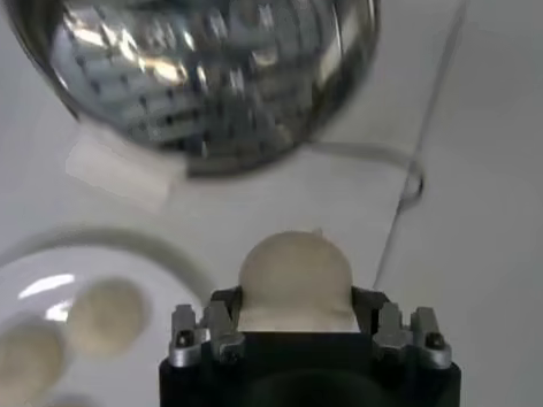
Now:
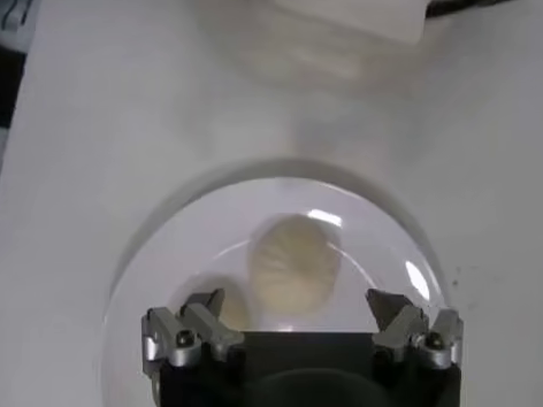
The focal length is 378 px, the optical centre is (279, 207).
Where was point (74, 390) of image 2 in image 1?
out of view
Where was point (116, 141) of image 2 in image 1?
[8, 209]
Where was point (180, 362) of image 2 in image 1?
on the gripper
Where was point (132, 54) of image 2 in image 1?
[50, 153]
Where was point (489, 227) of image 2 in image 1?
hidden
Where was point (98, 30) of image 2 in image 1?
[33, 126]
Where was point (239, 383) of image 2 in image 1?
on the gripper
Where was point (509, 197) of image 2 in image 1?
hidden
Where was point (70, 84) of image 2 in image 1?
out of view
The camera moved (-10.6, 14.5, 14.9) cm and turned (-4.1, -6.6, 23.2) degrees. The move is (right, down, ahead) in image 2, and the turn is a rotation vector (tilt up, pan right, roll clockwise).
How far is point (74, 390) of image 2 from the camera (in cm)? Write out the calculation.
In image 1: out of view, so can't triangulate
Estimated depth ~ 31.0 cm
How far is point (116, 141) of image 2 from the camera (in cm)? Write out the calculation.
In image 1: (8, 209)
Lens distortion: small
With the camera's turn undone = (8, 209) rotated by (4.1, 6.6, -23.2) degrees = (85, 274)
Disparity in y = 274 - 141 = 133 px
Pixels from centre = 274 - 207 = 67 px
Depth = (focal length * move down - pixels from centre * move ahead) / disparity = (378 * 14.5 - 67 * 14.9) / 133 = (5481 - 998.3) / 133 = 4482.7 / 133 = 33.7 cm
